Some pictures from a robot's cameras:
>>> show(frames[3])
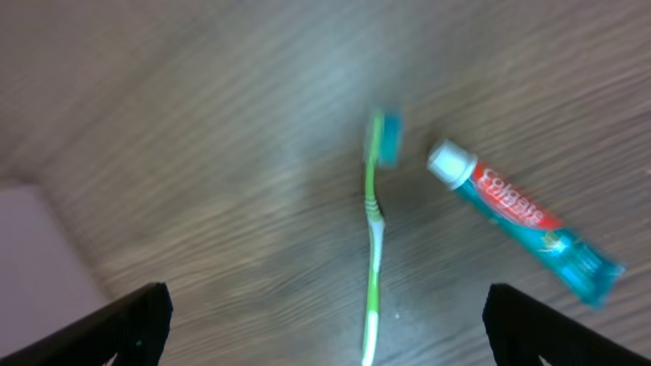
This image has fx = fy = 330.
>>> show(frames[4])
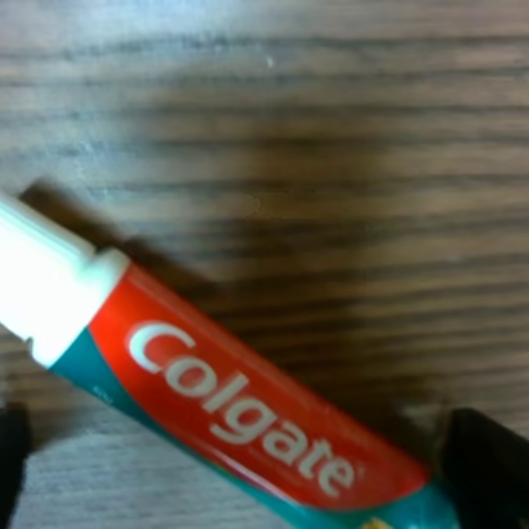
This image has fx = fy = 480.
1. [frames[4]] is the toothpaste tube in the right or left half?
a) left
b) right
a
